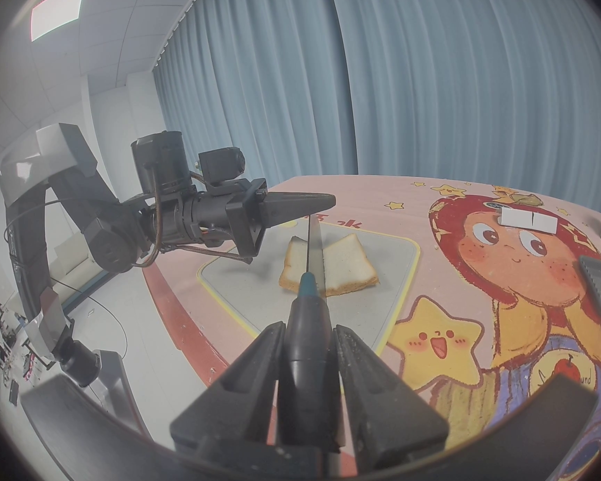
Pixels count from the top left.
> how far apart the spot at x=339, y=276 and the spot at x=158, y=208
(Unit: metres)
roughly 0.187 m
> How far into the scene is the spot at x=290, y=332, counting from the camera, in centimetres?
8.0 cm, roughly.
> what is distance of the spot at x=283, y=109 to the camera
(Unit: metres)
1.075 m from the camera.
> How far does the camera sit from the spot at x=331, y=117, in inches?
Looks like 35.6 in.
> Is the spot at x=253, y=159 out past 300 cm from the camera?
No
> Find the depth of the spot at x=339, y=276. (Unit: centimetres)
It's roughly 17.5 cm from the lens.
